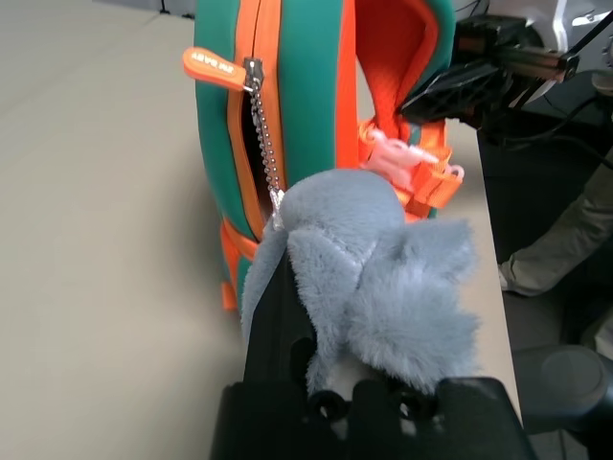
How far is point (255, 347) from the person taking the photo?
0.08 meters

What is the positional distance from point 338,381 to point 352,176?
0.06 metres

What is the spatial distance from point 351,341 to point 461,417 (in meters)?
0.03

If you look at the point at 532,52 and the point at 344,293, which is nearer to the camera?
the point at 344,293

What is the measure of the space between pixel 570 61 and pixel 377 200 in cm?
22.5

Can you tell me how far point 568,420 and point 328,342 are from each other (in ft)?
1.62

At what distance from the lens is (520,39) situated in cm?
25.9

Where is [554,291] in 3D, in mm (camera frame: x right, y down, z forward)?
(939, 224, 1430)

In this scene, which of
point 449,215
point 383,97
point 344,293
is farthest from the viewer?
point 449,215

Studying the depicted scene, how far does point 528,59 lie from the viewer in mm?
249

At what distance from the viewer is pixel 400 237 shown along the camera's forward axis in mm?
89

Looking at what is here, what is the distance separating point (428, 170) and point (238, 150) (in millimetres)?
125

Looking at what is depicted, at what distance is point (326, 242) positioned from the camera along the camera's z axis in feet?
0.30

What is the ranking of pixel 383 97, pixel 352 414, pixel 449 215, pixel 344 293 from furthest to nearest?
pixel 449 215
pixel 383 97
pixel 344 293
pixel 352 414

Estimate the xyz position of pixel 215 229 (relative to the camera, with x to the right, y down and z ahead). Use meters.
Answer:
(-0.090, -0.003, 0.369)

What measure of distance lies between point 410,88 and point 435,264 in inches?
7.04

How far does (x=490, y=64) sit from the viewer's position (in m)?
0.25

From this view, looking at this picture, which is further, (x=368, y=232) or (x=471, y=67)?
(x=471, y=67)

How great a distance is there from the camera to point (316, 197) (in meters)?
0.11

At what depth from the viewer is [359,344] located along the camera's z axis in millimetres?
77

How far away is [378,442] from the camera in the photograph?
0.186 ft

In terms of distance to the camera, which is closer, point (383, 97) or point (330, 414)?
point (330, 414)

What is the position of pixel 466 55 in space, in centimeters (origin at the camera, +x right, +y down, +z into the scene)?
(11.4, -12.7, 26.8)
